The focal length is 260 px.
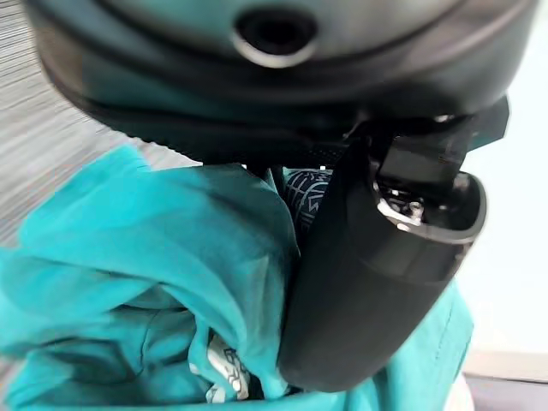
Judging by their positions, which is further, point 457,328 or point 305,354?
point 457,328

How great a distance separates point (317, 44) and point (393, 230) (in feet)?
0.12

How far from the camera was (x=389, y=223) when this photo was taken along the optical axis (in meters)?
0.05

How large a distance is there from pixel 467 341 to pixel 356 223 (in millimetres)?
122

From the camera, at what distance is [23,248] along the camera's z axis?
80mm

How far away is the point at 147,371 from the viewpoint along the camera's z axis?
0.09 metres

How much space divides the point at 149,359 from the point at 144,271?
37mm

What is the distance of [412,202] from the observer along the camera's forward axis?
0.195ft

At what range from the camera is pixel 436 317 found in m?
0.12

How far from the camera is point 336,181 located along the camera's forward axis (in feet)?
0.21

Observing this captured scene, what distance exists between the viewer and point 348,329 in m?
0.07

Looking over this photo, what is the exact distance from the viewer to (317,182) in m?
0.10

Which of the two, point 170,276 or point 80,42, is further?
point 170,276

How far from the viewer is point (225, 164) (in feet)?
0.28

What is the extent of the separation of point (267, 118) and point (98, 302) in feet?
0.25

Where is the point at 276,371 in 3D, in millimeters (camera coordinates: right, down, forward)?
(-3, 47, 79)

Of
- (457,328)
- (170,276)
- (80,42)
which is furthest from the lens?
(457,328)

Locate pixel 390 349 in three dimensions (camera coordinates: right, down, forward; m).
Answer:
(0.029, 0.037, 0.072)

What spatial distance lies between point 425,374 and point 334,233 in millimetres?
85

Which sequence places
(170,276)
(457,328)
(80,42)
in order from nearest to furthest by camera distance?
1. (80,42)
2. (170,276)
3. (457,328)

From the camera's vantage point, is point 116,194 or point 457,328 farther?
point 457,328

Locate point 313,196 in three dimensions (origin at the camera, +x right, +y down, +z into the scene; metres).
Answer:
(0.010, -0.007, 0.096)

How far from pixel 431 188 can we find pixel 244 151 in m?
0.05
